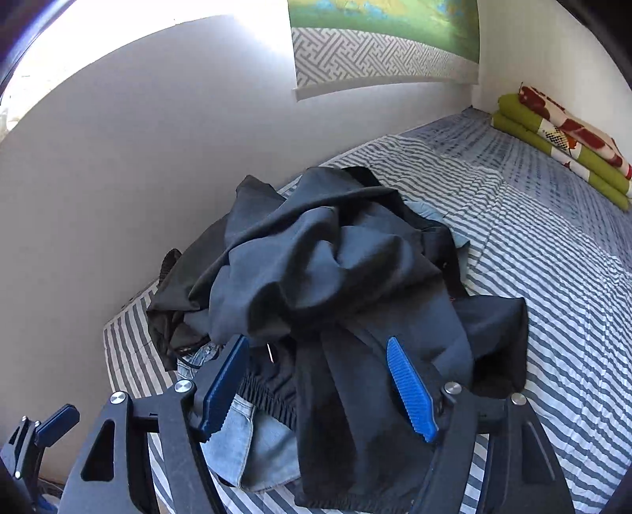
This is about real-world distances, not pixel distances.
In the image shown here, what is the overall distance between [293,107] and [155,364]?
1.767 ft

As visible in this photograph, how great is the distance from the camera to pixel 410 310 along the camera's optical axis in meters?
0.166

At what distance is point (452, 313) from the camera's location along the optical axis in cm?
16.2

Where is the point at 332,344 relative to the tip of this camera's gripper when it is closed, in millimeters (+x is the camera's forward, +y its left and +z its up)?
(29, -10, -12)

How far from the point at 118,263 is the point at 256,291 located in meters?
0.391

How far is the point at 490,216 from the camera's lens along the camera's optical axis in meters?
0.387

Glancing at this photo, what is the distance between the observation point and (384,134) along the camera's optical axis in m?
0.687

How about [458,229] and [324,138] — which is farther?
[324,138]

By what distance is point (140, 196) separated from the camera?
0.328 meters

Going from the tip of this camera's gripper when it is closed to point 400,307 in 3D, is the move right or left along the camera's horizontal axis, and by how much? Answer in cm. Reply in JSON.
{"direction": "right", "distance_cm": 6.0}

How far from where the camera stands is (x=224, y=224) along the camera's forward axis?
13.29 inches

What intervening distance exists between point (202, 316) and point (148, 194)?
277 millimetres

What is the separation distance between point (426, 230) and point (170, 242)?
442 mm

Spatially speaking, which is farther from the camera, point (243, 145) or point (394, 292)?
point (243, 145)

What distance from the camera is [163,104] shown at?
262mm

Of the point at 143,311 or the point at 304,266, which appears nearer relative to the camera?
the point at 304,266

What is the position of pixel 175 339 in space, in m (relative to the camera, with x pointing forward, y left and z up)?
(0.235, 0.158, -0.075)

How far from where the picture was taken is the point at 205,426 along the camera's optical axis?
0.198ft

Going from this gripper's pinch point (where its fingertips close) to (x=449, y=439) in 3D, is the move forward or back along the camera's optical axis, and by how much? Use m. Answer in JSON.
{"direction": "back", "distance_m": 0.080}

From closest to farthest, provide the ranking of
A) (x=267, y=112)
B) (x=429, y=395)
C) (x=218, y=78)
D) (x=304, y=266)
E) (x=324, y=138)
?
(x=429, y=395)
(x=304, y=266)
(x=218, y=78)
(x=267, y=112)
(x=324, y=138)

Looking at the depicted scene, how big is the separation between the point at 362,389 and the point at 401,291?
0.075 metres

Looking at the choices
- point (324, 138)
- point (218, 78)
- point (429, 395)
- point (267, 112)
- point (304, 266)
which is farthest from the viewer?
point (324, 138)

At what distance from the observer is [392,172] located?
0.514m

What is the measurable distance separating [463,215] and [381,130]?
17.65 inches

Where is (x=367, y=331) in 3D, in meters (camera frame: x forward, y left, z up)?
(0.156, -0.035, -0.039)

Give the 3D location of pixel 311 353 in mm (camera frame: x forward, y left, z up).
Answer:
(159, 3, -55)

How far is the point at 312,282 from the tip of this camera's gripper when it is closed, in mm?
42
